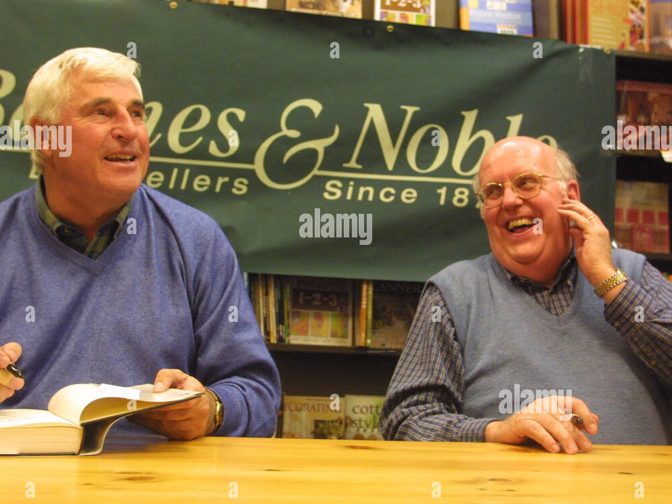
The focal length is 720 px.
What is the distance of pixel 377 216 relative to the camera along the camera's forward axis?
2.58m

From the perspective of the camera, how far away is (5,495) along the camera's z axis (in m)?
0.66

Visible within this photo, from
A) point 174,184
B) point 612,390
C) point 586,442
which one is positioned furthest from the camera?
point 174,184

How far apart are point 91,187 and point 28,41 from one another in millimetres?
1237

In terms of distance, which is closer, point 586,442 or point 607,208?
point 586,442

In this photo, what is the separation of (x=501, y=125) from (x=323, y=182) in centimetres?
70

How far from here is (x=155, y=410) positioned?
43.5 inches

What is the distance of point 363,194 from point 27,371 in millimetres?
1473

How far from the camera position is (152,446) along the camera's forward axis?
1033 mm

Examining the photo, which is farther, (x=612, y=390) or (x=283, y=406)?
(x=283, y=406)

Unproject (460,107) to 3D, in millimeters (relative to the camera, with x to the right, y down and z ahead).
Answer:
(459, -531, 2659)

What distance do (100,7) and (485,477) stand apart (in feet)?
7.14

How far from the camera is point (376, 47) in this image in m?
2.64

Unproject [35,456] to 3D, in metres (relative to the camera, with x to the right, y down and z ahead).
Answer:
(-0.38, 0.26, 0.91)

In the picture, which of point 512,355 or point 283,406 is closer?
point 512,355

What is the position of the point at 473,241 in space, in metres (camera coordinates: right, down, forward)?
(0.50, -0.04, 2.64)

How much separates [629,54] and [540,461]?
2.19 m

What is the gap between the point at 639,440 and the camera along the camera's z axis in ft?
5.00

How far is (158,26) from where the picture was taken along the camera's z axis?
2.50 m

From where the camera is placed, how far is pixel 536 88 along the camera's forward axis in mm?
2695

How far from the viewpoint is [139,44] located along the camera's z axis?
248cm

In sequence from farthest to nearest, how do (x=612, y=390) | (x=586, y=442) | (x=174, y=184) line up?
1. (x=174, y=184)
2. (x=612, y=390)
3. (x=586, y=442)

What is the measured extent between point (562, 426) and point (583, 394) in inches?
14.5
